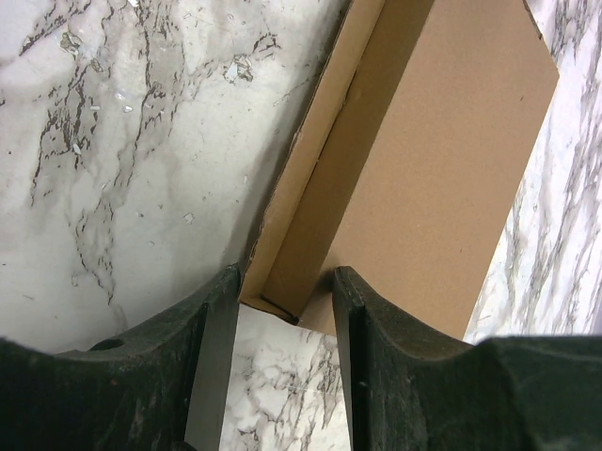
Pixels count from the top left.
[request] Tell me how far into the scene the box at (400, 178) sits, measured from the camera. Reply in plain English.
[reply] Around 16.2 centimetres.
[request] Is the box leftwards compared to the claw? True or false?
[reply] false
